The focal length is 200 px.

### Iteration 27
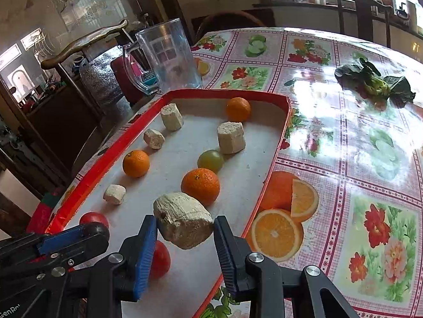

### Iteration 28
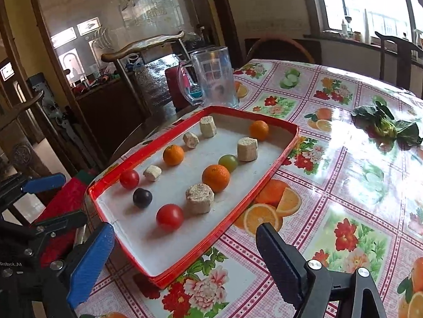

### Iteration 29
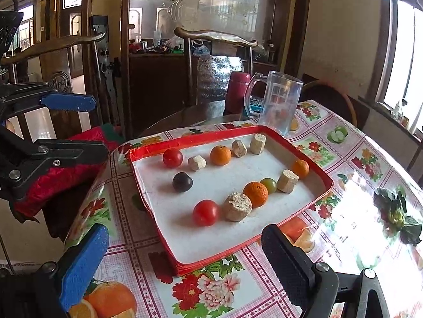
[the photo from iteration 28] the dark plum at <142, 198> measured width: 0.027 meters
